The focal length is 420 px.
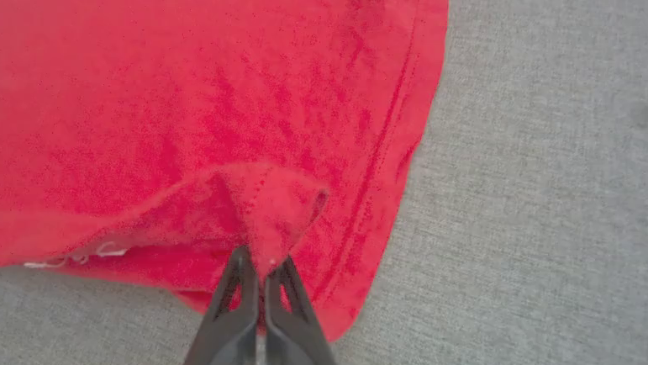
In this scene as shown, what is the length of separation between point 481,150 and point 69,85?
22.9 cm

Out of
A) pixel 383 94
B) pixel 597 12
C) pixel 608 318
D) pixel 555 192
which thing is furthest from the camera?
pixel 597 12

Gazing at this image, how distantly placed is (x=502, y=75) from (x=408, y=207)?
0.273 feet

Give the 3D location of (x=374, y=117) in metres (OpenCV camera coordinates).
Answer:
(0.022, -0.029, 0.202)

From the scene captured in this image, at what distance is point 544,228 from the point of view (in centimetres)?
17.8

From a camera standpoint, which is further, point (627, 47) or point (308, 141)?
point (627, 47)

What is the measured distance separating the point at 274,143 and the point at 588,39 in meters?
0.158

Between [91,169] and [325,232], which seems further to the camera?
[91,169]

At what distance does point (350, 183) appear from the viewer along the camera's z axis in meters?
0.188

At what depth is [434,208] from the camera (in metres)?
0.184

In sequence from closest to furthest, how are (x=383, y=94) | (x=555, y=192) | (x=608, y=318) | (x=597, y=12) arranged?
(x=608, y=318)
(x=555, y=192)
(x=383, y=94)
(x=597, y=12)

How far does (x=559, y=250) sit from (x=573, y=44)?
109 mm

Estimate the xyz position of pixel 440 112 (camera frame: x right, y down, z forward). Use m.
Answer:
(0.053, -0.032, 0.208)

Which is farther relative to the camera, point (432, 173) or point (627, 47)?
point (627, 47)

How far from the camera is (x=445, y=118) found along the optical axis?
0.206 meters

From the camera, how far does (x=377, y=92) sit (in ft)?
0.686

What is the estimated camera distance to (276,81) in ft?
0.723

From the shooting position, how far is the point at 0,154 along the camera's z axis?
0.213 m

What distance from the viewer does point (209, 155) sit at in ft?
0.653

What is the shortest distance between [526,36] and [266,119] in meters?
0.134

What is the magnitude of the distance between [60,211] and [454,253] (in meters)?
0.185

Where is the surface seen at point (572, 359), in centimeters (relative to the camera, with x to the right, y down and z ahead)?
(8.5, 6.2, 15.5)

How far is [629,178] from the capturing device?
0.613 feet
